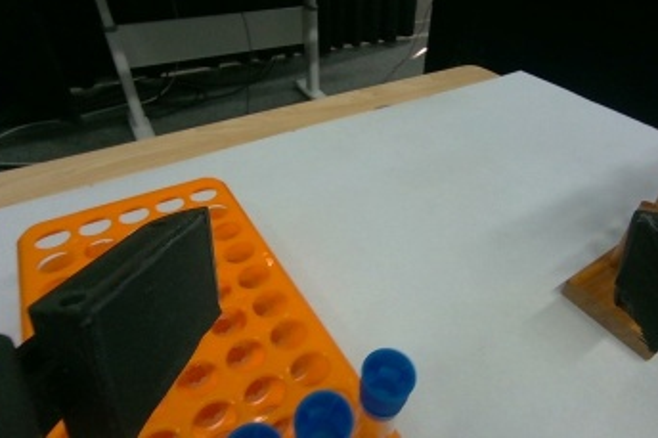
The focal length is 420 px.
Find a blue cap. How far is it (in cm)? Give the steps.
Location: (389, 373)
Edges: (369, 413), (400, 352)
Apparent size = √((400 − 369)² + (413 − 352)²) = 68 px
Physical size ≈ 2.0 cm
Distance = focal length × physical size / apparent size = 420 × 2.0 / 68 = 12.4 cm
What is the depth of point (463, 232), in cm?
35.2
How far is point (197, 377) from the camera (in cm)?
19.1
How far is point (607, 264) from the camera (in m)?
0.310
